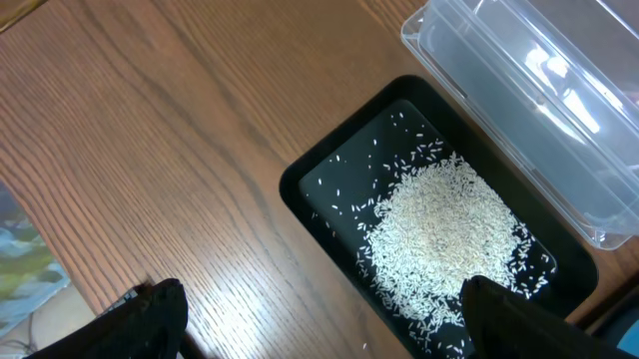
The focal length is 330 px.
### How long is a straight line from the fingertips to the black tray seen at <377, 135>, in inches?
11.0 inches

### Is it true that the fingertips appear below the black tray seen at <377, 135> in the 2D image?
yes

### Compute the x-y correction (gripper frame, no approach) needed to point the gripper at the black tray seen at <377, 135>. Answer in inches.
right 2.4 inches, then down 1.6 inches

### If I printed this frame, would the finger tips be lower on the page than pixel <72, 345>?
no

